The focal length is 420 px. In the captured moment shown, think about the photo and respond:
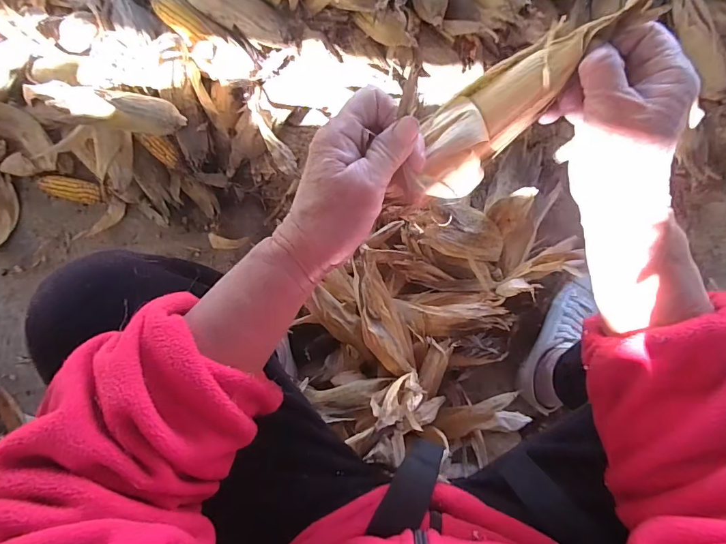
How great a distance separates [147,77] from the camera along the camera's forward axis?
0.735 m

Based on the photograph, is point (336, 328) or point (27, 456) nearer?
point (27, 456)

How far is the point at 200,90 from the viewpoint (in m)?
0.742

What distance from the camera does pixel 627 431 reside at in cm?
27.7

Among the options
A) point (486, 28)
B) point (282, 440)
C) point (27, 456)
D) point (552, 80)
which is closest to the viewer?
point (27, 456)

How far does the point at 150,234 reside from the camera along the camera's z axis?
2.696 ft

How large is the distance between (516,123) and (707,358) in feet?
0.597

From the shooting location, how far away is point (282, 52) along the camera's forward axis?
717mm

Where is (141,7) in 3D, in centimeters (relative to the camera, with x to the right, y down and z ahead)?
(-38.7, -46.3, 73.2)

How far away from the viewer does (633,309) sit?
27.3 cm

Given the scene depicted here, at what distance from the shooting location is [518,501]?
15.49 inches

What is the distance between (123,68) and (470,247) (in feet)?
2.199

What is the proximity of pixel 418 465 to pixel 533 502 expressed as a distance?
0.370ft

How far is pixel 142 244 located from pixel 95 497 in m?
0.704

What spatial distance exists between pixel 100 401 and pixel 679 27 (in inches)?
34.24

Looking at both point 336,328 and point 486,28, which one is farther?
point 486,28

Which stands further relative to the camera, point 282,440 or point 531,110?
point 282,440

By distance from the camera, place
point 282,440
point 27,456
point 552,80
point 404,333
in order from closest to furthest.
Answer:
1. point 27,456
2. point 552,80
3. point 282,440
4. point 404,333

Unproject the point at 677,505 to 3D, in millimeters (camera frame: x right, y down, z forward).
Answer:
(190, 141, 258)

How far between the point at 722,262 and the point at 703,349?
616 mm

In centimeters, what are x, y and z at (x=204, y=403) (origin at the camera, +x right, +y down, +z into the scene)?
(-9.0, 7.4, 23.6)

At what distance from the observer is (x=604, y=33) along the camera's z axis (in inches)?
10.57

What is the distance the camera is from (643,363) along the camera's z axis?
0.259m
